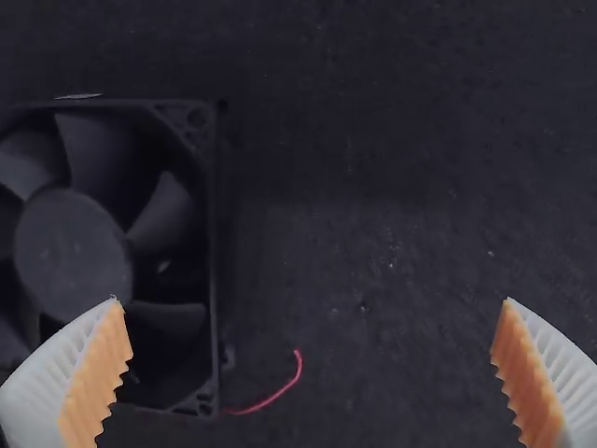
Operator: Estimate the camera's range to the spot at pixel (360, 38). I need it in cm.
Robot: It's roughly 14 cm from the lens.
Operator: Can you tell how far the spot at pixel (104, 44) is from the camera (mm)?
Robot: Around 142 mm.
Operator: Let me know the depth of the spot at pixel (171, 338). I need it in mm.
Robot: 143 mm.
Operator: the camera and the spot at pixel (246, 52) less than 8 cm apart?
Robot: Nope
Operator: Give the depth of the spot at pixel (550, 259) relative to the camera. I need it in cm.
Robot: It's 16 cm away.
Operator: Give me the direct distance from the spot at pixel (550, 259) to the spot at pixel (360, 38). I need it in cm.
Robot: About 9 cm, straight-line.
